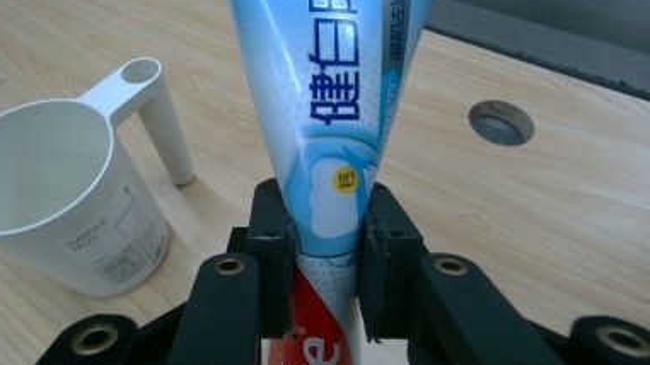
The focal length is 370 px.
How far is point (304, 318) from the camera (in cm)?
8.5
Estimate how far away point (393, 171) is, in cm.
27.1
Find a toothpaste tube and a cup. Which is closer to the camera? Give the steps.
Toothpaste tube: at (330, 31), depth ≈ 7.3 cm
Cup: at (43, 191), depth ≈ 20.6 cm
Depths: 7.3 < 20.6
Closer to the camera: toothpaste tube
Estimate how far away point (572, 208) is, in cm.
24.9
